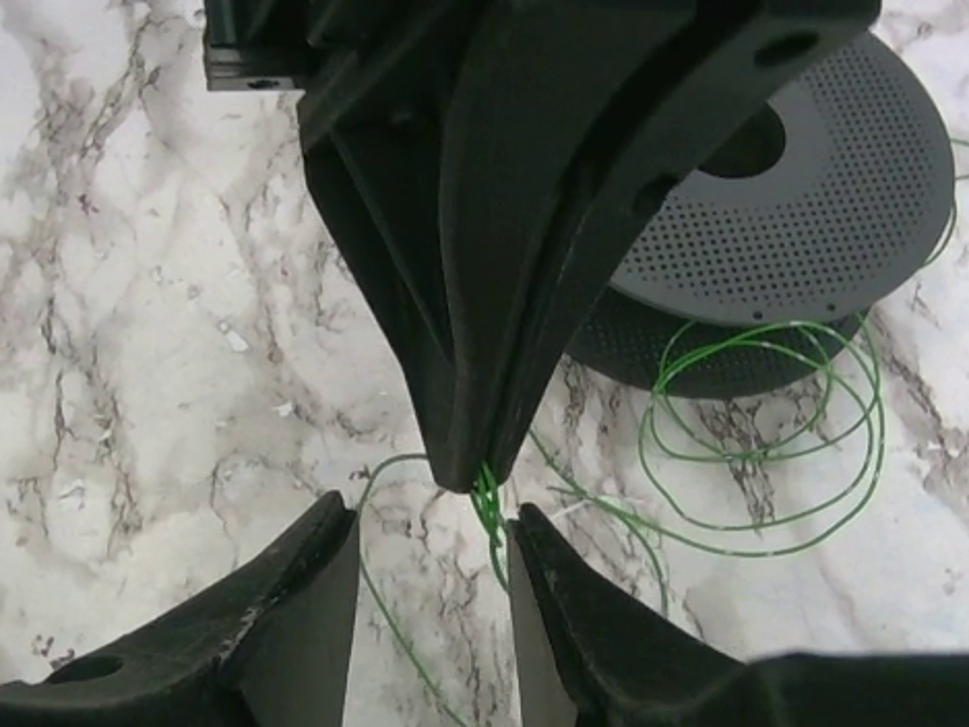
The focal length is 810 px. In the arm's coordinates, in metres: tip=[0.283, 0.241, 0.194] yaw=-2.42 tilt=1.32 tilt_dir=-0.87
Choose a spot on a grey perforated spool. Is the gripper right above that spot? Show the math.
Grey perforated spool: pixel (810, 238)
Spot straight below the gripper: (418, 674)
Error right in the image: about 0.154 m
Error up in the image: about 0.159 m
Image right, in the arm's axes = (cos(yaw), sin(yaw)) = (cos(-2.42), sin(-2.42)) = (-0.751, -0.661)
Image up, in the arm's axes = (-sin(yaw), cos(yaw)) = (0.661, -0.751)
Move = error right * image right + error up * image up = 0.154 * (-0.751, -0.661) + 0.159 * (0.661, -0.751) = (-0.011, -0.221) m
New position = tip + move = (0.283, 0.241) + (-0.011, -0.221) = (0.272, 0.020) m
Length of the move = sqrt((-0.011)^2 + (-0.221)^2) = 0.221 m
Lined up (within 0.02 m)? 0.221 >= 0.02, so no
